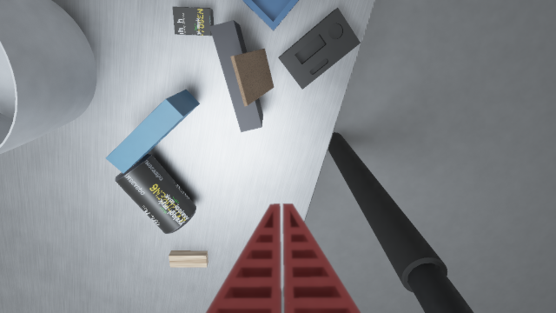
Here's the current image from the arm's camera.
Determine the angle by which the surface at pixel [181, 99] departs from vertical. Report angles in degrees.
0
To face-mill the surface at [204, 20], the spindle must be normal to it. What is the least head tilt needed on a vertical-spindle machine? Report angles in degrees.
0
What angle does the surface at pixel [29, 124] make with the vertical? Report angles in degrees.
1
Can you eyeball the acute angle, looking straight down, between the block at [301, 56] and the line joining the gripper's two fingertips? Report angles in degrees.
38
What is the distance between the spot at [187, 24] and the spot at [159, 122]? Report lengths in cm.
14.1
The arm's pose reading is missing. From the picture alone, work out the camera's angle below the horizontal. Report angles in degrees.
69
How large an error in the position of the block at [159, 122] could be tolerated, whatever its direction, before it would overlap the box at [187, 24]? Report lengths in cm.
7.7
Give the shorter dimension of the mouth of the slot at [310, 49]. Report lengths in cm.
1.7
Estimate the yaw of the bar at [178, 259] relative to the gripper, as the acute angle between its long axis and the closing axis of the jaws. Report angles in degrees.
3
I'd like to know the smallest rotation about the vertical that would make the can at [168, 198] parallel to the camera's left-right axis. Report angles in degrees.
57
